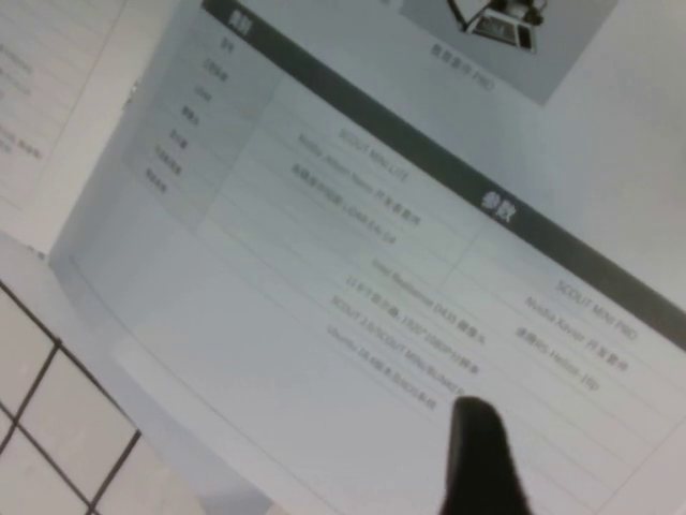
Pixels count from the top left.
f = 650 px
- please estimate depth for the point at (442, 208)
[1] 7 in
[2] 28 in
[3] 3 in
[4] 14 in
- 1
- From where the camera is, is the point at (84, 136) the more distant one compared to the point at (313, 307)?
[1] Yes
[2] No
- 1
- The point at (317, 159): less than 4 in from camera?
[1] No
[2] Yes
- 1
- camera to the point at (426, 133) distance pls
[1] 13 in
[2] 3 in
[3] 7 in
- 3
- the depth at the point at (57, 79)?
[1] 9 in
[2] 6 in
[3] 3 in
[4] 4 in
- 1
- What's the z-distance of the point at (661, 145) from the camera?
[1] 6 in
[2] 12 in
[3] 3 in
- 1
